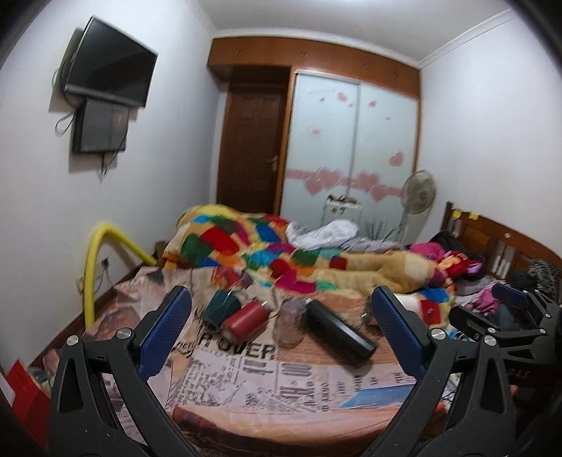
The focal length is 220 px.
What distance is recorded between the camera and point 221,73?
7.137 feet

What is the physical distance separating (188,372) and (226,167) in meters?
2.873

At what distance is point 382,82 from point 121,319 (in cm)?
285.8

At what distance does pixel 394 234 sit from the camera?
7.297 feet

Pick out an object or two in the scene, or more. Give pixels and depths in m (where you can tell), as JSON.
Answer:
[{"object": "black flask", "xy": [339, 332], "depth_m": 0.394}, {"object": "bright patchwork quilt", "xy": [281, 253], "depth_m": 0.995}, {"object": "newspaper-covered table", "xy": [266, 386], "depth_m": 0.310}, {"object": "red flask", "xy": [245, 318], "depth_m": 0.418}, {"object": "yellow tube", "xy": [94, 253]}, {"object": "clear glass", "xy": [289, 324]}]

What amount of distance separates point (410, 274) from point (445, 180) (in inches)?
55.98

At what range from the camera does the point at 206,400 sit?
26.3cm

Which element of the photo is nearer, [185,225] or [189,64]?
[185,225]

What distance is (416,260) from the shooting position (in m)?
0.805

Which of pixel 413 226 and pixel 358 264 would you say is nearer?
pixel 358 264

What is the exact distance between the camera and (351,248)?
1.002m

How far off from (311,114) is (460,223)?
179.4 centimetres

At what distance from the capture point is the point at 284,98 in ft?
8.417

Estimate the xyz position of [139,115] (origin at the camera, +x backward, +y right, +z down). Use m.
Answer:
(-1.155, -1.020, -0.803)

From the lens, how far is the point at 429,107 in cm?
172.7

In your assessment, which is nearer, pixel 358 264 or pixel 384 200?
pixel 358 264

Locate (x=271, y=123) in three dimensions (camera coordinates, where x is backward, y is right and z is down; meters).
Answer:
(-2.676, -0.131, -1.392)

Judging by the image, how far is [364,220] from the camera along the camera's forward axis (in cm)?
232.2
